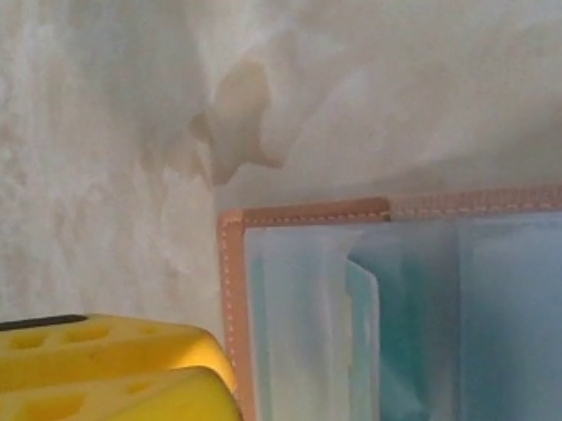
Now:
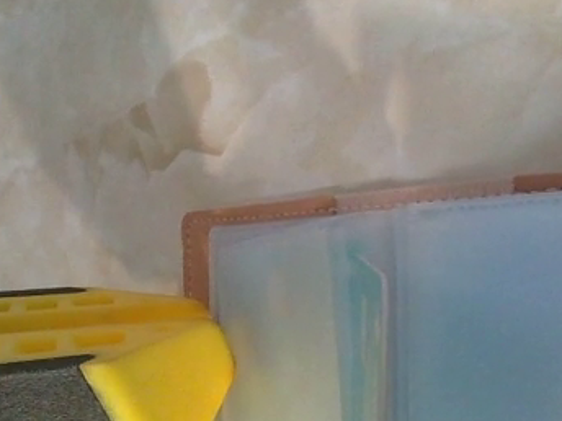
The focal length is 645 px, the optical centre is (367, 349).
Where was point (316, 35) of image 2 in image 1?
[383, 20]
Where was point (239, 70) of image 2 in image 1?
[299, 69]
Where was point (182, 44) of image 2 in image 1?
[239, 43]
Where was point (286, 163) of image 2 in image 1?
[353, 176]
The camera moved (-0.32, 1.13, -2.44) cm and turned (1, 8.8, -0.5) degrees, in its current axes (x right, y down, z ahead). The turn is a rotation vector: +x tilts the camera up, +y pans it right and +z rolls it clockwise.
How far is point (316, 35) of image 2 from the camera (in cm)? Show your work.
In image 1: (383, 20)
Lens distortion: small
With the camera's turn undone = (383, 20) rotated by (-1, -8.8, 0.5) degrees = (287, 31)
Disparity in x = 287 - 316 = -29 px
Pixels from centre = 287 - 367 = -80 px
Depth = (focal length · move right - pixels from centre · move ahead) / disparity = (645 · (-0.32) - (-80) · (-2.44)) / (-29) = (-206.4 - 195.2) / (-29) = -401.6 / (-29) = 13.8 cm
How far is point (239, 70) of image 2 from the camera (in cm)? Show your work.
In image 1: (299, 69)
Lens distortion: small
With the camera's turn undone = (299, 69) rotated by (-1, -8.8, 0.5) degrees = (200, 74)
Disparity in x = 200 - 239 = -39 px
Pixels from centre = 200 - 367 = -167 px
Depth = (focal length · move right - pixels from centre · move ahead) / disparity = (645 · (-0.32) - (-167) · (-2.44)) / (-39) = (-206.4 - 407.48) / (-39) = -613.88 / (-39) = 15.7 cm
